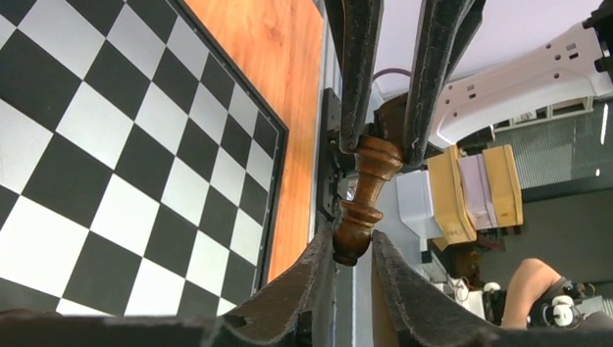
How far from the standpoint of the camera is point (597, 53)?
37.1 cm

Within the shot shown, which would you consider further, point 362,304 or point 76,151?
point 362,304

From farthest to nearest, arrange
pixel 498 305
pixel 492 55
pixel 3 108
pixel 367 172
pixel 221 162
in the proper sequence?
pixel 498 305
pixel 492 55
pixel 221 162
pixel 3 108
pixel 367 172

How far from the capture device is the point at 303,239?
0.474 m

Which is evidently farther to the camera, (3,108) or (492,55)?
(492,55)

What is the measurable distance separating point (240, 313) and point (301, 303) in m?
0.012

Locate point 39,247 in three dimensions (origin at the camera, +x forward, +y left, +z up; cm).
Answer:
(20.5, 12.0, -3.4)

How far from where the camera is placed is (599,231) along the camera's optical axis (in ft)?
11.061

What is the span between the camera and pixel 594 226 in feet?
11.175

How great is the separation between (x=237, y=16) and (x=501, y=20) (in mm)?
519

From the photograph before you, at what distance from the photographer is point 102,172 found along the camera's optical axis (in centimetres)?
24.2

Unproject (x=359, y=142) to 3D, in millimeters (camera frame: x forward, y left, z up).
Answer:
(132, -17, 10)

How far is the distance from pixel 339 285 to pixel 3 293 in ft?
1.258

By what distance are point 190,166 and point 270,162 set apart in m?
0.109

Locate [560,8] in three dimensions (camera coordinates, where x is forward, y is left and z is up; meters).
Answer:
(0.689, -0.437, 0.286)

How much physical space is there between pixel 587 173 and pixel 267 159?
411.0 cm

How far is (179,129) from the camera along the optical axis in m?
0.303

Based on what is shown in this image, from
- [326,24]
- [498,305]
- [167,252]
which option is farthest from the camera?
[498,305]

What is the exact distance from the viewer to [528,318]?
1.083 m

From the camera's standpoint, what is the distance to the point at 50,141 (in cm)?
22.0

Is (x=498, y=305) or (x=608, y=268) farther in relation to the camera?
(x=608, y=268)

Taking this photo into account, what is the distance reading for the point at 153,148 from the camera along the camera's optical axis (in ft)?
0.913

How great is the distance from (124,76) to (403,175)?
68.2 centimetres
